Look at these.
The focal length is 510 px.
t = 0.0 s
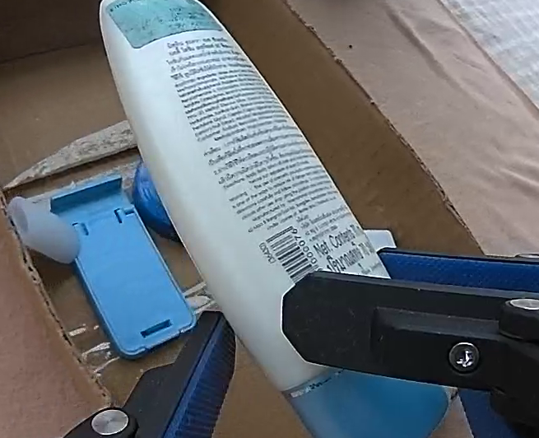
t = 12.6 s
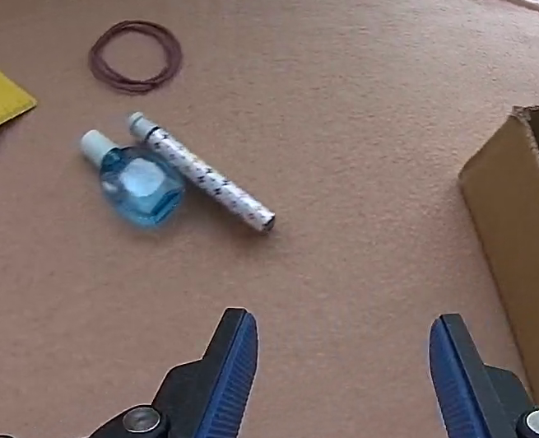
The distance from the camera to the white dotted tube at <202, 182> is 22.1cm.
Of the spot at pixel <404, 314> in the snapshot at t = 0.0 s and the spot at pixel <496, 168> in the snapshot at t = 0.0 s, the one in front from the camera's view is the spot at pixel <404, 314> in the snapshot at t = 0.0 s.
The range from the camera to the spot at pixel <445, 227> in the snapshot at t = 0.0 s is 22.5cm.
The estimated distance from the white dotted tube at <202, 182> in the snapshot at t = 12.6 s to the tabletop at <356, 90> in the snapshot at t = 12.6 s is 12.7cm.
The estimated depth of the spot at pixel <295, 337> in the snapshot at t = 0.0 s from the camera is 9.4cm.
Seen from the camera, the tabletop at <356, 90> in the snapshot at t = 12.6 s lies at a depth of 29.6cm.
